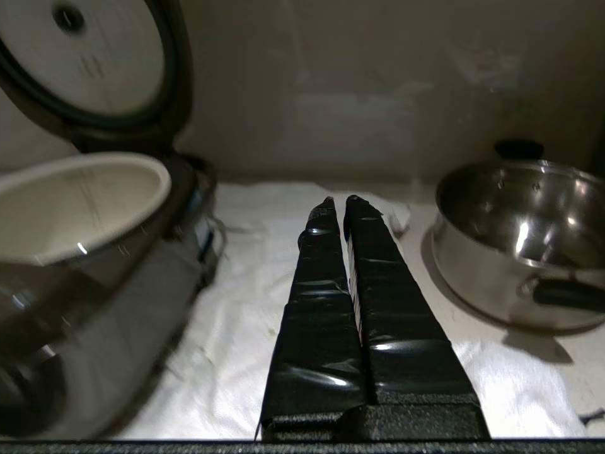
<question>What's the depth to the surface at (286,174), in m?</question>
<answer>approx. 0.740 meters</answer>
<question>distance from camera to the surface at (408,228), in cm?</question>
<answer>approx. 60.5 centimeters</answer>
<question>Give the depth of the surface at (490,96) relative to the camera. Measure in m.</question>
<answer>approx. 0.608 meters</answer>
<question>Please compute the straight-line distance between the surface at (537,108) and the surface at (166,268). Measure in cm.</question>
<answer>approx. 57.5 centimeters</answer>
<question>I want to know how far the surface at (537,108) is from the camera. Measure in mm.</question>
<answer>approx. 606 millimeters</answer>
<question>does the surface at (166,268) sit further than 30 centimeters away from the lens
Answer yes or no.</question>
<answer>yes</answer>
